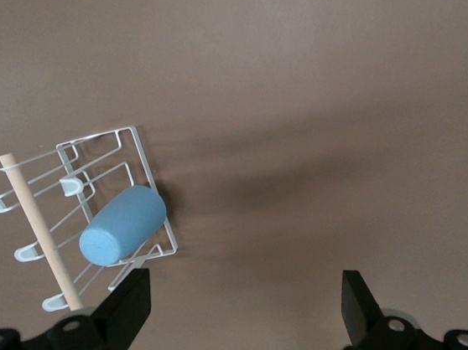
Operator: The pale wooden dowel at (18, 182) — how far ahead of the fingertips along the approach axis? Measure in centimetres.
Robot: 19.2 cm
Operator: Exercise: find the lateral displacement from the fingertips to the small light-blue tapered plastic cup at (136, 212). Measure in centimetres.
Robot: Left: 17.5 cm
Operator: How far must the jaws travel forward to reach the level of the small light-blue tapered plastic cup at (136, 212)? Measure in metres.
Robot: 0.286 m
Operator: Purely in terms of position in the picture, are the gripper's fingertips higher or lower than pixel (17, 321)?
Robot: Higher
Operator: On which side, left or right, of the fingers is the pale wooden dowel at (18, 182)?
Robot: Left
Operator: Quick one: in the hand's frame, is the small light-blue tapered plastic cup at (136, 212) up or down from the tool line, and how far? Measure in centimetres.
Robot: Down: 4.7 cm
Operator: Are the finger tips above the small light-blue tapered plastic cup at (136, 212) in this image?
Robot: No
